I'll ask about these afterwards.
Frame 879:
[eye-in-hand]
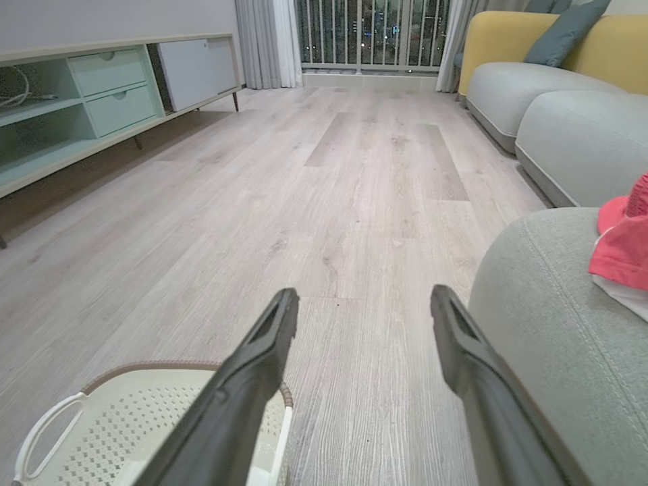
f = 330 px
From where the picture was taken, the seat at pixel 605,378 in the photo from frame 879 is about 0.25 m away.
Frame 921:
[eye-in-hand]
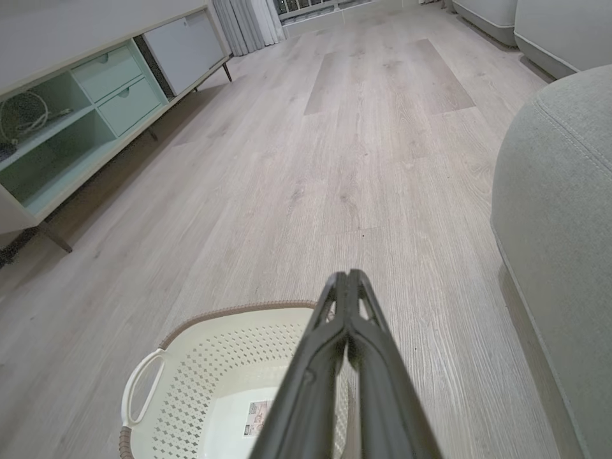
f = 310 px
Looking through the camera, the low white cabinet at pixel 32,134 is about 1.25 m away.
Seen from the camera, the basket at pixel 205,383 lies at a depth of 0.58 m.
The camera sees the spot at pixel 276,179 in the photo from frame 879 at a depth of 1.55 m.
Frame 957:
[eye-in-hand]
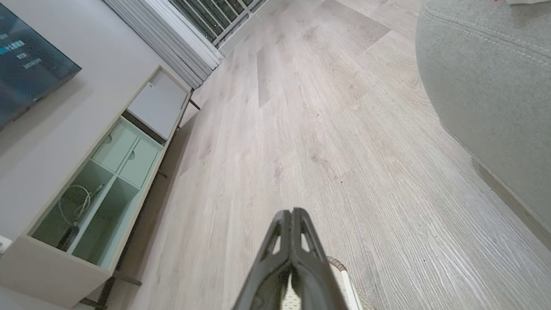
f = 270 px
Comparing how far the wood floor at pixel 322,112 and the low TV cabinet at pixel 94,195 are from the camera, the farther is the low TV cabinet.
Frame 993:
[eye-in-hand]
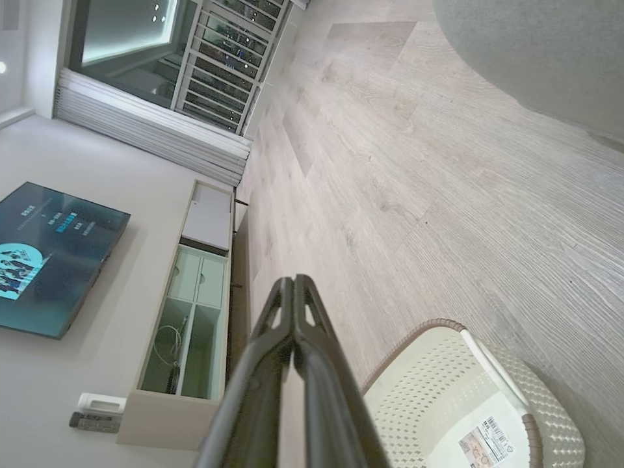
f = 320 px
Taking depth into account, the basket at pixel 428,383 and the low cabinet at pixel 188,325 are 1.36 m apart.
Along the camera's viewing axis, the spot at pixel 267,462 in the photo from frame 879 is 0.52 m out.
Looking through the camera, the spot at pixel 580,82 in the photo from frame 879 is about 1.54 m away.
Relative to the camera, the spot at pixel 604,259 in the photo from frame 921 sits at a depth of 0.24 m.
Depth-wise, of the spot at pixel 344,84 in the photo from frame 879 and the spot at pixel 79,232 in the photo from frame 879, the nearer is the spot at pixel 79,232 in the photo from frame 879.
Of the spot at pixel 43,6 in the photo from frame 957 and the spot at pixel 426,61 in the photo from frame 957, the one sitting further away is the spot at pixel 43,6 in the photo from frame 957.
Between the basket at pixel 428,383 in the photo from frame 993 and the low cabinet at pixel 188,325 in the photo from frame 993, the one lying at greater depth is the low cabinet.
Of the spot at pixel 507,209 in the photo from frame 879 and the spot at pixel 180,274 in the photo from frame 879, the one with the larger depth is the spot at pixel 507,209 in the photo from frame 879.
